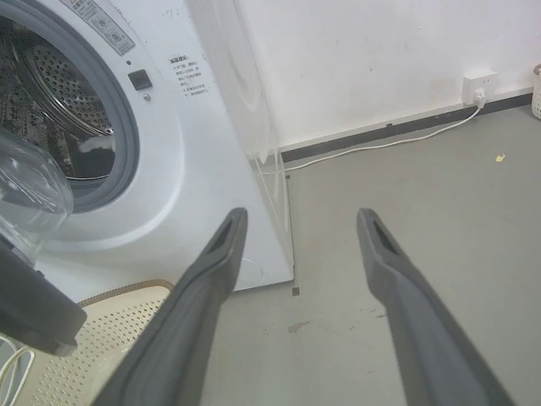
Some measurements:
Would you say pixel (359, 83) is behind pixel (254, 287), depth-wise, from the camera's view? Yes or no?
yes

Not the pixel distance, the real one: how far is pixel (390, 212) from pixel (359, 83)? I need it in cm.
approx. 43.2 cm

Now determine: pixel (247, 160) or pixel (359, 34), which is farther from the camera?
pixel (359, 34)

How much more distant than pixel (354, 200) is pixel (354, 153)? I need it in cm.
approx. 17.9 cm

